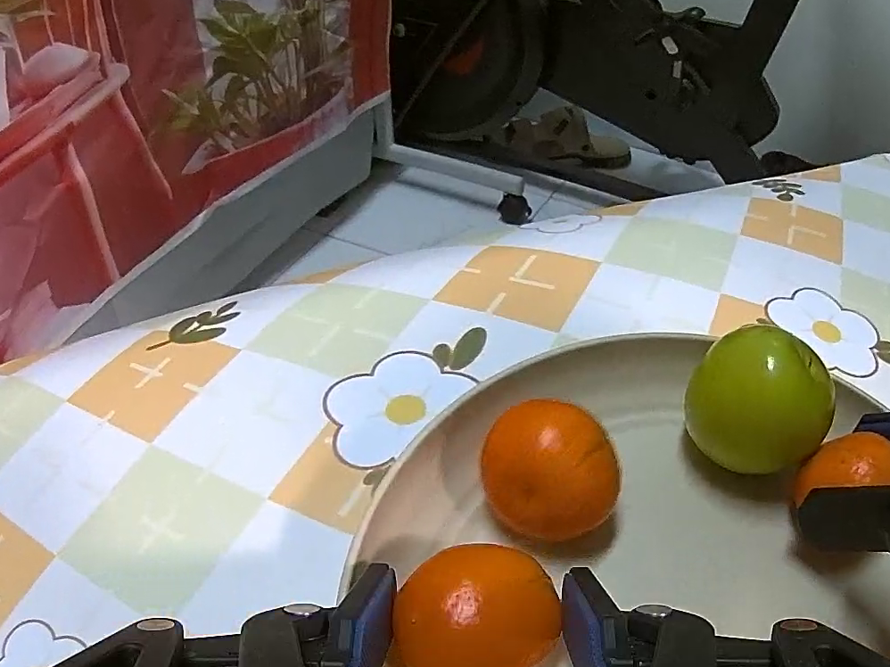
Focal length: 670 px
[request] For an observer opposite the camera and looking at it, does the green apple appear to the right of the orange at (550, 470)?
[reply] No
[request] If you swept your gaze across the photo from one side edge to the other, which edge, left or right, should you start from to reach the green apple as late as possible?
[reply] Left
